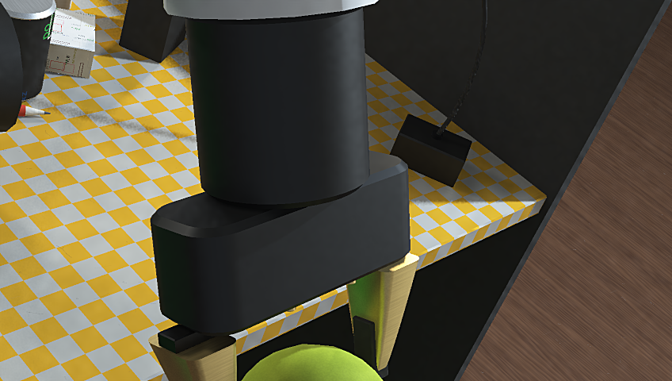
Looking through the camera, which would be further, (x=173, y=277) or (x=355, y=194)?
(x=355, y=194)

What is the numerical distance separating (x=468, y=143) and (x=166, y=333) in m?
0.905

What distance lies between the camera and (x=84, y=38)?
1180 millimetres

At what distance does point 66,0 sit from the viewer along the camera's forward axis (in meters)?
1.271

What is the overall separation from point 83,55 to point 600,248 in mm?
2012

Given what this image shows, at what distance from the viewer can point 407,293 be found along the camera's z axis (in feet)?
1.524

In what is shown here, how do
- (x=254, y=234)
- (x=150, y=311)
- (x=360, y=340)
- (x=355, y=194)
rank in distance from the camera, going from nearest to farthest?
(x=254, y=234) → (x=355, y=194) → (x=360, y=340) → (x=150, y=311)

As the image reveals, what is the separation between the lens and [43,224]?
0.976m

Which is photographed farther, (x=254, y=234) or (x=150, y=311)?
(x=150, y=311)

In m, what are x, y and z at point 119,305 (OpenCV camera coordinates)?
(-0.193, 0.103, 0.923)

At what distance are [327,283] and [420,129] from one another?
0.850 metres

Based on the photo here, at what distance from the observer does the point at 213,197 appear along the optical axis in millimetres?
398

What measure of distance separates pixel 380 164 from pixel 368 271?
45mm

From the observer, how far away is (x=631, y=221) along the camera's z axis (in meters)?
3.039

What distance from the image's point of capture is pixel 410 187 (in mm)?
1219

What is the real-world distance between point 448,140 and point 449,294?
0.948 feet

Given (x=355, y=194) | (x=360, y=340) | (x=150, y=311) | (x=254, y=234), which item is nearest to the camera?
(x=254, y=234)

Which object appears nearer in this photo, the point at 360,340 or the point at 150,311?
the point at 360,340

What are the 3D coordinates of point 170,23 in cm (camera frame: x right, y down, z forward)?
(-19.6, -19.8, 122.8)

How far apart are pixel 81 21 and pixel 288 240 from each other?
0.888 m

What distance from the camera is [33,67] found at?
3.576 feet

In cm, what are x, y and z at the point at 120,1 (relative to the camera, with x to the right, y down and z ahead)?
(-28.1, -24.6, 135.0)

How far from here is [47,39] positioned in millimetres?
1084
